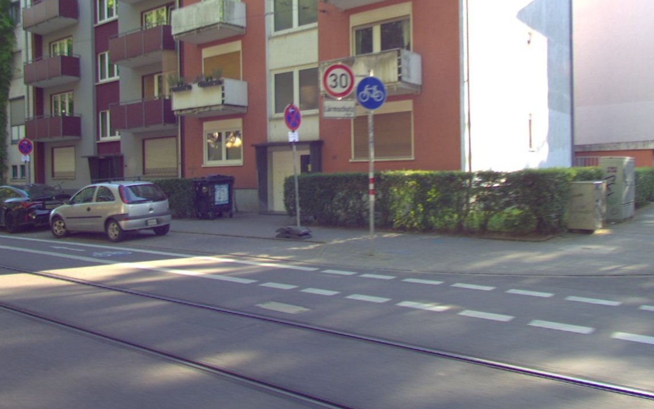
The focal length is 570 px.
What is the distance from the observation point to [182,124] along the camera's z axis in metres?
21.9

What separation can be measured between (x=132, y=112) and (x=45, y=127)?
716 centimetres

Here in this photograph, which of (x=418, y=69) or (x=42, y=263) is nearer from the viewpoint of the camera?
(x=42, y=263)

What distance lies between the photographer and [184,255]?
11860 mm

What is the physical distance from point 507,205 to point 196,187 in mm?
9408

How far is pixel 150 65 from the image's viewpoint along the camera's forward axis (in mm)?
23031

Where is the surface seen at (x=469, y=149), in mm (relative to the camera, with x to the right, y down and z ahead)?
(3771, -1460, 15904)

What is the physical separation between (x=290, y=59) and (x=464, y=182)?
852 cm

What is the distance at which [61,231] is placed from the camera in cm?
1471

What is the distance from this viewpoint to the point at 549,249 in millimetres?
11355

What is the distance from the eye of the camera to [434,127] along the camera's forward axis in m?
16.1

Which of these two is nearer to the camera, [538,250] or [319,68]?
[538,250]

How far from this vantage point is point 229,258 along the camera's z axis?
439 inches

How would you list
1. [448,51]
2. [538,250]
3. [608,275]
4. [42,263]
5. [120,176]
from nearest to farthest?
[608,275], [42,263], [538,250], [448,51], [120,176]

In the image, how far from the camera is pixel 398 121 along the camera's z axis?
1671 cm

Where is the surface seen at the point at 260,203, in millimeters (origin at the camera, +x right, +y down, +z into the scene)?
(-2252, -36, 19348)

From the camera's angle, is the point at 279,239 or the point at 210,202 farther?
the point at 210,202

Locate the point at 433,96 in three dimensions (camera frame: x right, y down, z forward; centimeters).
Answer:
(288, -289, 1603)

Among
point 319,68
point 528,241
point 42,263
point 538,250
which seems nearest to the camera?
point 42,263

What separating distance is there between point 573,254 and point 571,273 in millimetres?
2045

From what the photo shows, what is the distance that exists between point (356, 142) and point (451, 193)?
5311 millimetres

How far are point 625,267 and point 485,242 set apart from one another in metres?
3.30

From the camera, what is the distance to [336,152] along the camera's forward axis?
17.9 metres
